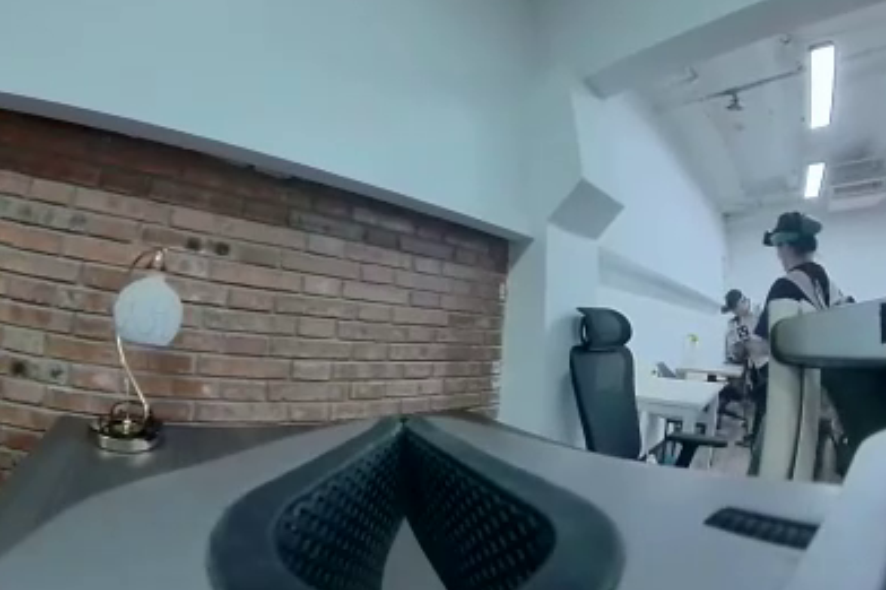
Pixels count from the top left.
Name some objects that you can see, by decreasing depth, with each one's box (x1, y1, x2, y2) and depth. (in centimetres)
- white desk: [635, 368, 723, 448], 126.1 cm
- black office chair: [570, 307, 728, 468], 113.1 cm
- table lamp: [93, 249, 183, 454], 52.6 cm

